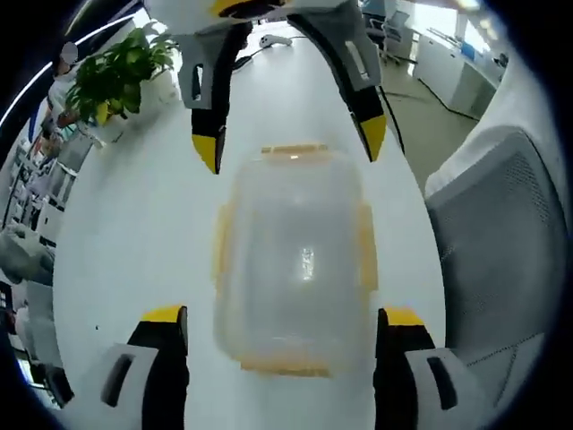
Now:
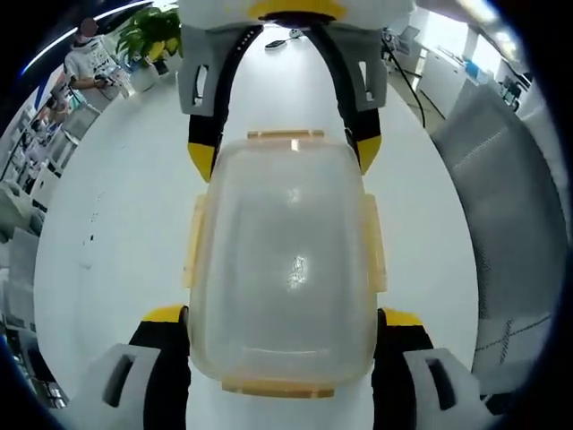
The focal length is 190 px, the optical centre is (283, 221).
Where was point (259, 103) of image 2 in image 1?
[198, 193]
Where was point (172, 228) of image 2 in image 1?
hidden
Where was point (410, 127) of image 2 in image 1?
[398, 199]
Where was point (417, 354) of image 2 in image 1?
on the gripper
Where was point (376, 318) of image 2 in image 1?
on the gripper
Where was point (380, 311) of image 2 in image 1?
on the gripper
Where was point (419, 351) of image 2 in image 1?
on the gripper
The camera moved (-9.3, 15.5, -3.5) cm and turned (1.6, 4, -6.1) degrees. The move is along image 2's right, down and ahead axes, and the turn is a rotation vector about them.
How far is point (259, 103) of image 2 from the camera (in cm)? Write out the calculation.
Match in image 1: (198, 193)
Lens distortion: too large to triangulate
Depth by eye ≈ 27.8 cm
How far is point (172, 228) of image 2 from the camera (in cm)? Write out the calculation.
Match in image 1: hidden, so can't triangulate
Depth by eye ≈ 19.4 cm
